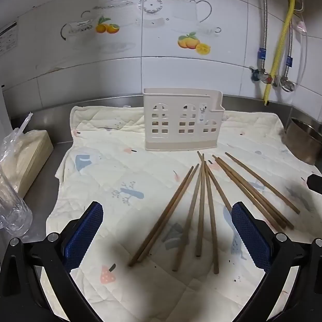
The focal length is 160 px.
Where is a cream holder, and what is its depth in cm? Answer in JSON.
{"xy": [181, 120], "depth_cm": 35.0}
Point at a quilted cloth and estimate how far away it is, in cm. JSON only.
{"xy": [114, 172], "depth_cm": 32.1}
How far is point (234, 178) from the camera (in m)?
0.313
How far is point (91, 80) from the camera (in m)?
0.375
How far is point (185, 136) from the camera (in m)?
0.377
